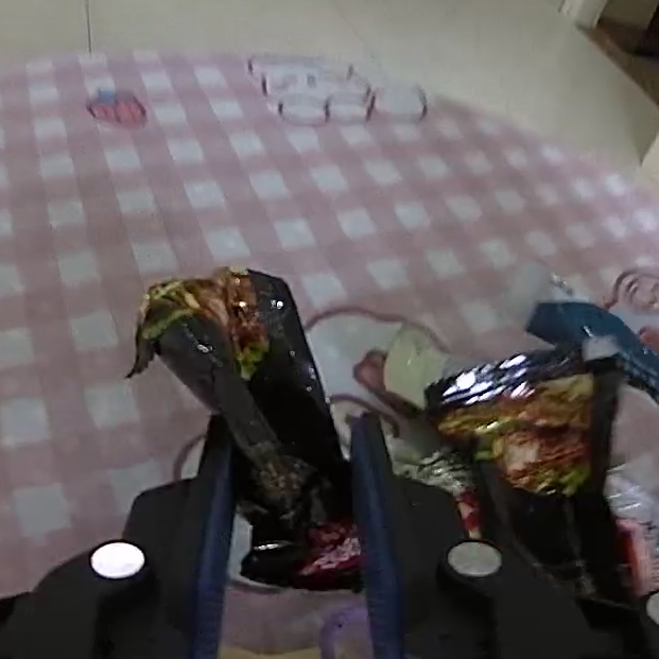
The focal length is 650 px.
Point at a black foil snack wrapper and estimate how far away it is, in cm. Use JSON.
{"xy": [227, 330], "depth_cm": 12.0}
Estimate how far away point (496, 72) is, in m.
1.85
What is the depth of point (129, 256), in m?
0.19
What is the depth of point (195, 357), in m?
0.11
